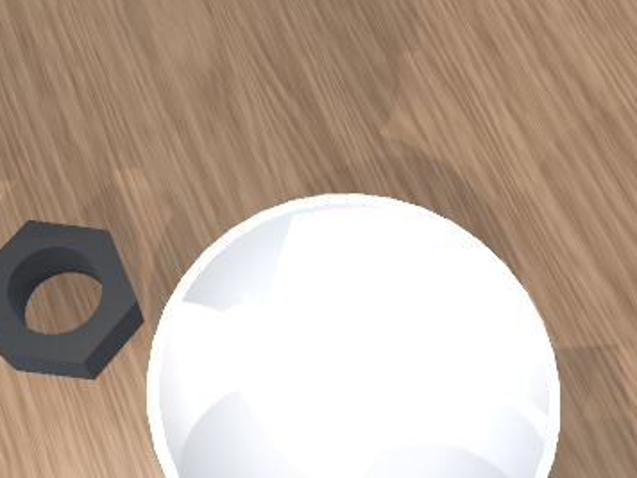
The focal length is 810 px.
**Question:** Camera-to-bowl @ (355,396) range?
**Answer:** 23 cm

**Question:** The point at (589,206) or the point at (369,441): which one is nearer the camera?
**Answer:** the point at (369,441)

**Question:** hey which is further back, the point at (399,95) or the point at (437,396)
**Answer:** the point at (399,95)

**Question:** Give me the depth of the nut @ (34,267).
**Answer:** 23 cm

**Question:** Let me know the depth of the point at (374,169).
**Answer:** 27 cm

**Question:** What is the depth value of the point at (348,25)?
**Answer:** 29 cm

